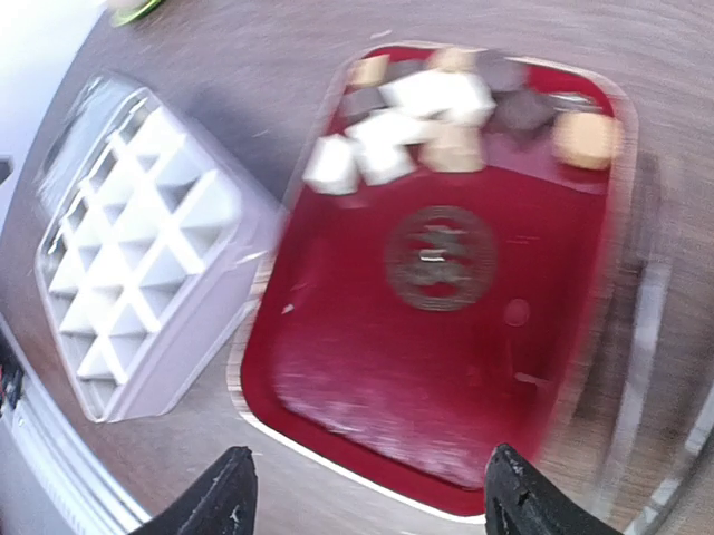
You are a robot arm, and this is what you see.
### Which side edge of the image, left or right, would the white divided box at (167, 250) reach first if pushed sideways along the shortest route out?
Left

### Which vertical edge of the picture, left or right, is furthest from the white divided box at (167, 250)?
Right

